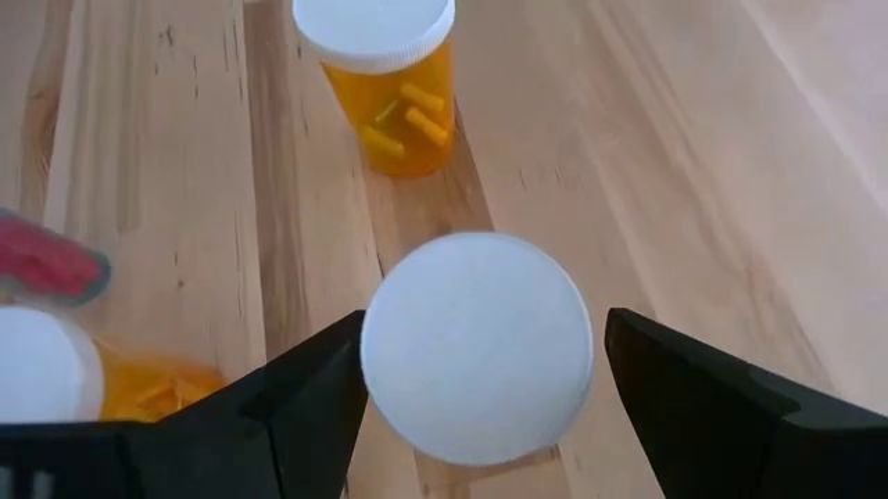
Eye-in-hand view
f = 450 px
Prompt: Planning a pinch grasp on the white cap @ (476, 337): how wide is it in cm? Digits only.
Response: 4.3

